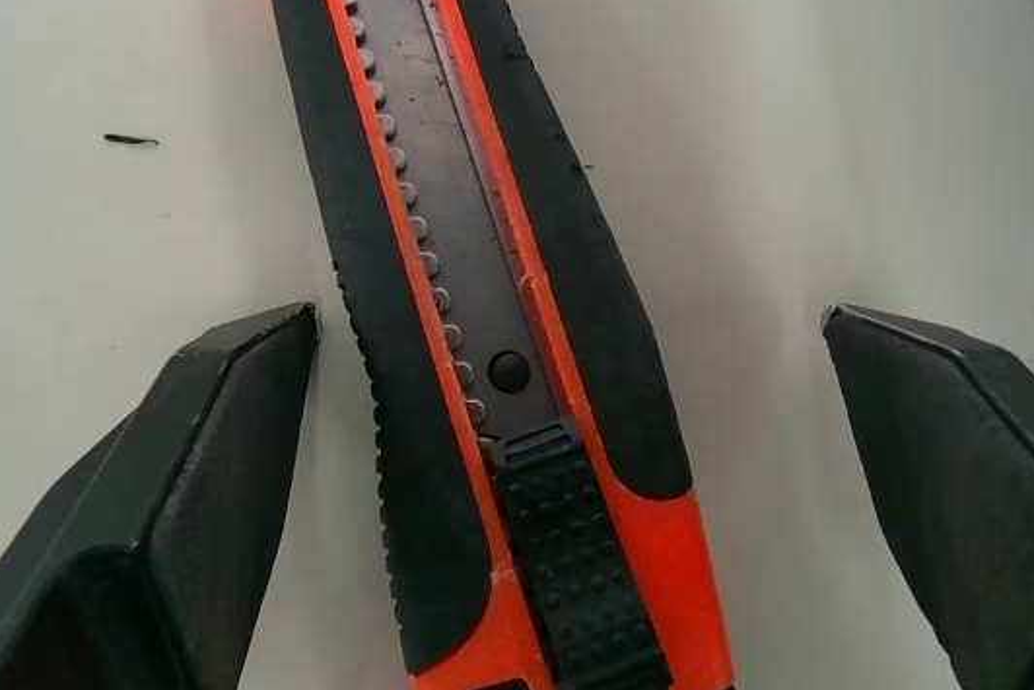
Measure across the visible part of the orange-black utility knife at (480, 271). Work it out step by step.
Physical span ≈ 3.2 cm
Endpoints: (345, 299), (614, 245)
Span in pixels = √((614 − 345)² + (299 − 245)²) = 274 px
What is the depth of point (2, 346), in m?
0.10
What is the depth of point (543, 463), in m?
0.08
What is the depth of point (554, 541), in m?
0.08
